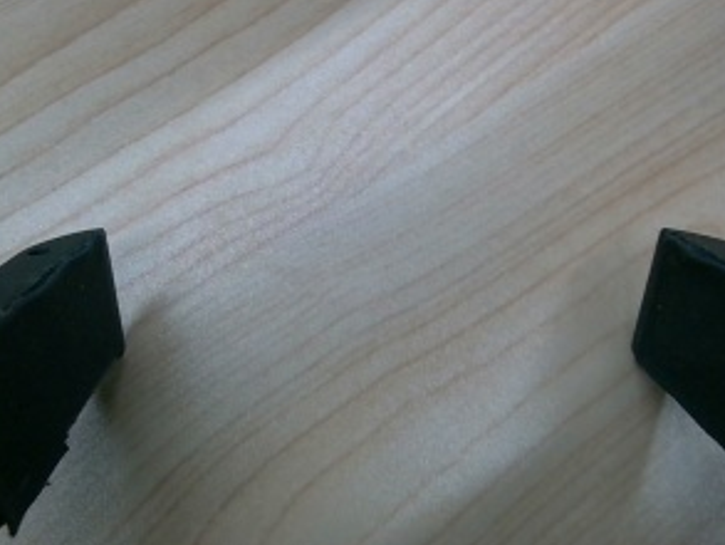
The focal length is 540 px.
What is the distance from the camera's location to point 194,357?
0.094 metres

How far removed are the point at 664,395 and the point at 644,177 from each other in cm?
4.4

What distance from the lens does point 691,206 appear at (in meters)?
0.110

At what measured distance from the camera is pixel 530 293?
10.1 cm

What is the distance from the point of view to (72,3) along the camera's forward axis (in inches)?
4.77

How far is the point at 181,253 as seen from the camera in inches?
3.97

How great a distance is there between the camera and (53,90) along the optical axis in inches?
4.42

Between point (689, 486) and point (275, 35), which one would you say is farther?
point (275, 35)

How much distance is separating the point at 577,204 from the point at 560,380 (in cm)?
3.6

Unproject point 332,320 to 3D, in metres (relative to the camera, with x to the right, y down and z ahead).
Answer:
(-0.006, 0.009, 0.098)

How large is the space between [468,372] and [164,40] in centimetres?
9.7

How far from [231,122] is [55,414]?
68 millimetres

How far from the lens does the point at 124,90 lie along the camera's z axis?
0.371ft

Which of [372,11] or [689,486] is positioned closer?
[689,486]

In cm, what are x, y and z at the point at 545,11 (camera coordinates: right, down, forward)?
(4.3, -6.1, 12.7)

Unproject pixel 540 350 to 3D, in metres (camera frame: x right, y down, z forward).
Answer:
(0.032, 0.014, 0.097)

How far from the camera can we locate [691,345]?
77 mm

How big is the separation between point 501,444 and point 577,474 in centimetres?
1.3

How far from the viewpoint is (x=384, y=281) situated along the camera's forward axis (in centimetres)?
10.1

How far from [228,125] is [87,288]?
5.1 cm

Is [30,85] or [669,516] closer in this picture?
[669,516]
